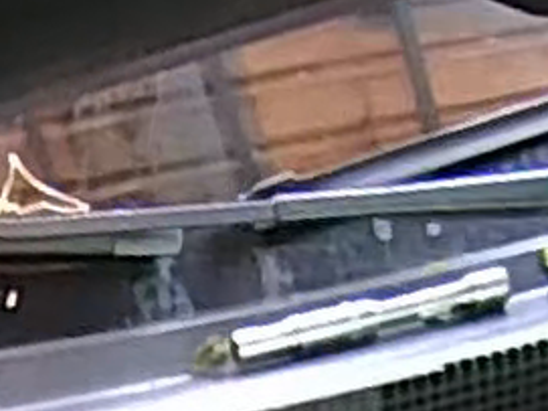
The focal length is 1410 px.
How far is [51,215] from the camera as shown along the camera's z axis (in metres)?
0.608

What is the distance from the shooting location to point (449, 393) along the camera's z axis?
577 mm

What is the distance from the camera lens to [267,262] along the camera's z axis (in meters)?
0.619

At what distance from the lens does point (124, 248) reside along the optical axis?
609 millimetres

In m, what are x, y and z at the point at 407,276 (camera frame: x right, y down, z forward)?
(0.059, 0.032, 0.633)

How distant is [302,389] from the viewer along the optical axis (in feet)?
1.839

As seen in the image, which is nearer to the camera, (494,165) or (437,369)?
(437,369)

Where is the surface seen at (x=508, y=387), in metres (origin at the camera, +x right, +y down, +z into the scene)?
(0.097, 0.075, 0.588)

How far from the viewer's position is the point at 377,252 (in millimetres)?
634

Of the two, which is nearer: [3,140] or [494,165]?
[3,140]

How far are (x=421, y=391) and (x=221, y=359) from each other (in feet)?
0.274

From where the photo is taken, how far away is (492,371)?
1.915 ft

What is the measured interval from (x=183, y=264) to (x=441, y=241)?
12.0 cm

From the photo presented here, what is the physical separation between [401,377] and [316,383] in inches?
1.35

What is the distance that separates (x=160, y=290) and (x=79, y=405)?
0.068 meters

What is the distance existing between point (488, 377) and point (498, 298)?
48 mm

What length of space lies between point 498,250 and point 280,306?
0.354ft

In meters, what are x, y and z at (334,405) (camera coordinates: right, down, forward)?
(0.024, 0.079, 0.557)

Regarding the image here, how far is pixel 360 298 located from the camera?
606mm

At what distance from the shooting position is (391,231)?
2.091ft
